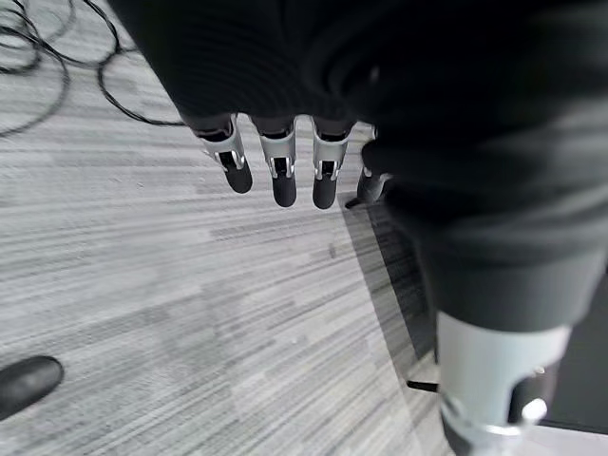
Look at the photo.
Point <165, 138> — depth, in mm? That's 643 millimeters.
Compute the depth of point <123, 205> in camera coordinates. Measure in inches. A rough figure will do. About 22 inches from the camera.
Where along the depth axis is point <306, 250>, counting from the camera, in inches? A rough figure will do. 33 inches or so.
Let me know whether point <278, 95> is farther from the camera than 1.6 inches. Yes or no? yes
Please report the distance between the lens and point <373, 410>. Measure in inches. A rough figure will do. It's 35 inches away.
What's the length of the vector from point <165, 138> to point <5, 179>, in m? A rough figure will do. About 0.28 meters.
